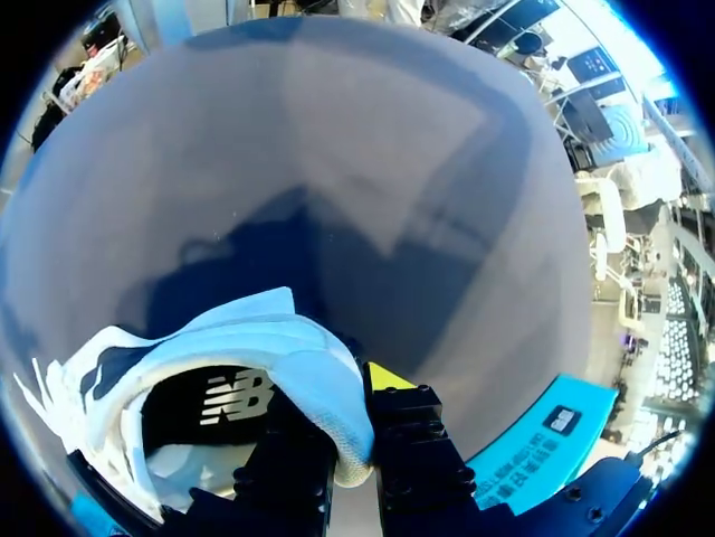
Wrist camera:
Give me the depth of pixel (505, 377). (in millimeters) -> 233
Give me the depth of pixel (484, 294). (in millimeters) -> 217
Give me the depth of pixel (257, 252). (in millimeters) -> 157
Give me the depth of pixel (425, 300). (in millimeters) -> 195
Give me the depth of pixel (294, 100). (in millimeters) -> 162
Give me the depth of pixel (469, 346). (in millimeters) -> 212
